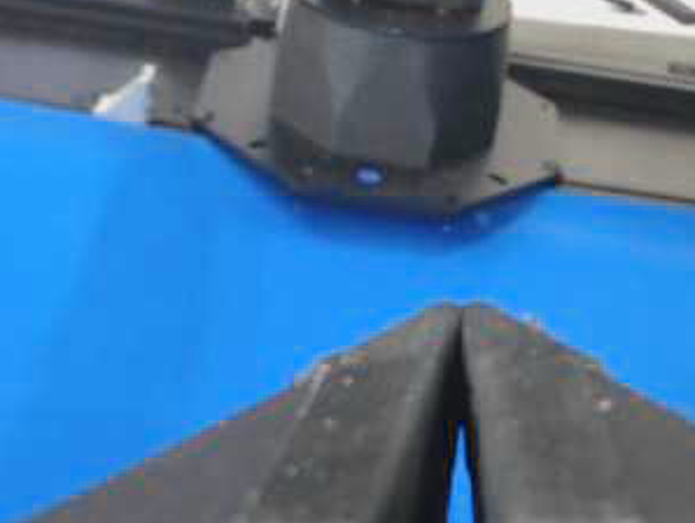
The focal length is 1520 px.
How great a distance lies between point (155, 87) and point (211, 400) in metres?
0.305

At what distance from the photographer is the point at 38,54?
900 millimetres

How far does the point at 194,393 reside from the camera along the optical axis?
62.2 cm

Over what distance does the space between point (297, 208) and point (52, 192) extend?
11.8 centimetres

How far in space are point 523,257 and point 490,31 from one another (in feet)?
0.369

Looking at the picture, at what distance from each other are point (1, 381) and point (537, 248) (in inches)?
11.16

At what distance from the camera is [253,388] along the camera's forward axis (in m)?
0.628

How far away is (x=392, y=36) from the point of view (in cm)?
71.8

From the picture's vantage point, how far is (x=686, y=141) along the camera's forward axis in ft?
3.036

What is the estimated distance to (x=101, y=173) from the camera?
2.511ft

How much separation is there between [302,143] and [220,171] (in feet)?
0.151

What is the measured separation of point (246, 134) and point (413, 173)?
9.1 centimetres

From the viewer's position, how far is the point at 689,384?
2.222 ft

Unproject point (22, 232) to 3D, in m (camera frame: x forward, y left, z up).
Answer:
(0.709, 0.148, 0.013)

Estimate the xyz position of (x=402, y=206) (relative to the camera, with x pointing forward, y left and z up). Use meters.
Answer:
(0.749, -0.027, 0.027)

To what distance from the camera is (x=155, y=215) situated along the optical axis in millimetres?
738

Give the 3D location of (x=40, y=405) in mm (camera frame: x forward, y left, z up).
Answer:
(601, 119, -56)

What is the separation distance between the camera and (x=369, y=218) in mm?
764
